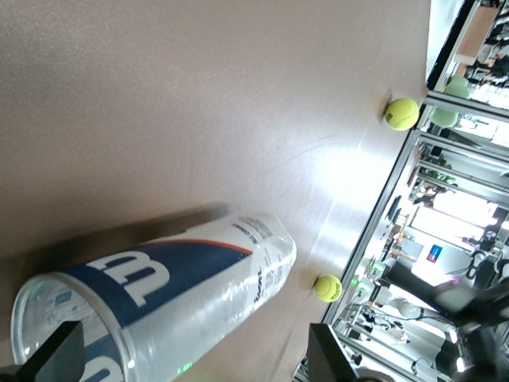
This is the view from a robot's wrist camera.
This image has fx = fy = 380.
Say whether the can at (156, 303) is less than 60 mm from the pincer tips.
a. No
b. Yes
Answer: b
